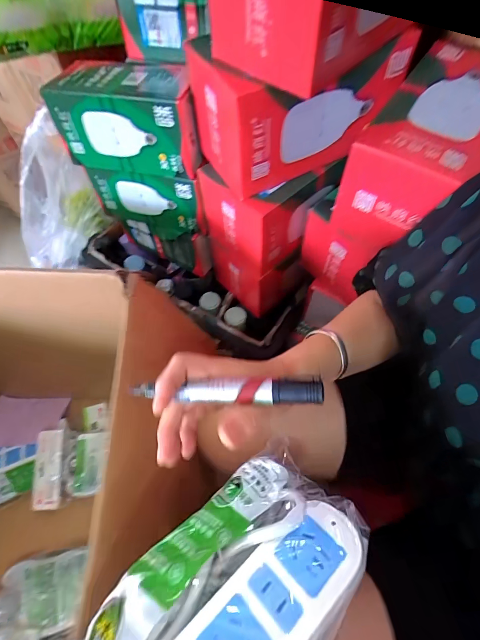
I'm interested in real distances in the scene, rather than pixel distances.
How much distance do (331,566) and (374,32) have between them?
0.451m

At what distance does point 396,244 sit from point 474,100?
0.575ft

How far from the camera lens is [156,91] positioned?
0.427m

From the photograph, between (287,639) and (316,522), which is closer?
(287,639)

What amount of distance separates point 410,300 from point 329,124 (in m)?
0.234

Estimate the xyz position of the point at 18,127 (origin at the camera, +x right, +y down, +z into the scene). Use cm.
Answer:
(-50.7, -43.9, 77.4)

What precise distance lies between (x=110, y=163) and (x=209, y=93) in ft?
0.668

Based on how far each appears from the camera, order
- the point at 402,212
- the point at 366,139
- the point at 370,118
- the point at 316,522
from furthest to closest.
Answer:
1. the point at 370,118
2. the point at 402,212
3. the point at 366,139
4. the point at 316,522

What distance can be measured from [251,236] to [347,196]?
0.134 metres

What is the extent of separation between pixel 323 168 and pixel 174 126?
20.1cm

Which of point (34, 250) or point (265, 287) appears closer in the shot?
point (265, 287)

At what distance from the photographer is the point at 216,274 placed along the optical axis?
672 millimetres

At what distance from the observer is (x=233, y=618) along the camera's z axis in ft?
0.650

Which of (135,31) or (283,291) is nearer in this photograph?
(135,31)

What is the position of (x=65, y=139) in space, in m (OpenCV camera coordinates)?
(-0.249, -0.257, 0.483)

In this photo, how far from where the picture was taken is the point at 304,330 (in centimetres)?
67.9

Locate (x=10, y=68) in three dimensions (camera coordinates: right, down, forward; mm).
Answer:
(-416, -456, 615)

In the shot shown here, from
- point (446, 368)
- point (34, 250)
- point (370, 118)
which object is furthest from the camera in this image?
point (34, 250)

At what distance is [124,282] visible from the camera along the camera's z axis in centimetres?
40.7

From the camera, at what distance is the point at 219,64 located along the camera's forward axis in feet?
1.140

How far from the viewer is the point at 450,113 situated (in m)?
0.369

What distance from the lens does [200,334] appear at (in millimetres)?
548

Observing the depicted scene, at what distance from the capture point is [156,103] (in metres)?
0.413
